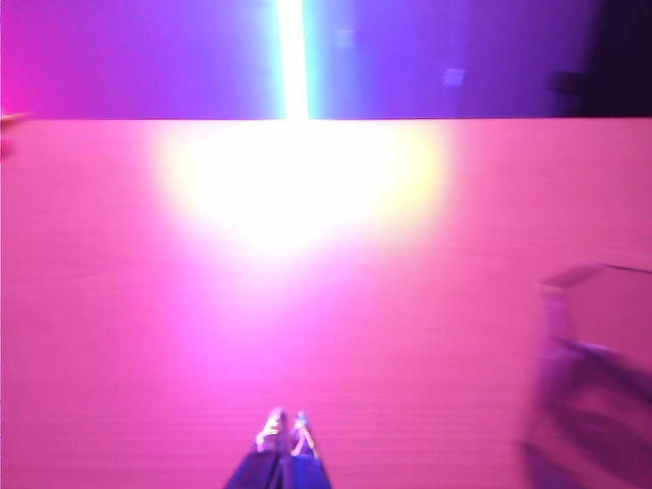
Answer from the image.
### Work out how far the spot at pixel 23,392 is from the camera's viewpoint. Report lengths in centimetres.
Seen from the camera, the spot at pixel 23,392 lies at a depth of 26.8 centimetres.

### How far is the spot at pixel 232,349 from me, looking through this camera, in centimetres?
The z-distance from the camera to the spot at pixel 232,349 is 29.8 centimetres.

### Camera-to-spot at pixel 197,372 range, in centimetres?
Relative to the camera, the spot at pixel 197,372 sits at a depth of 28.2 centimetres.

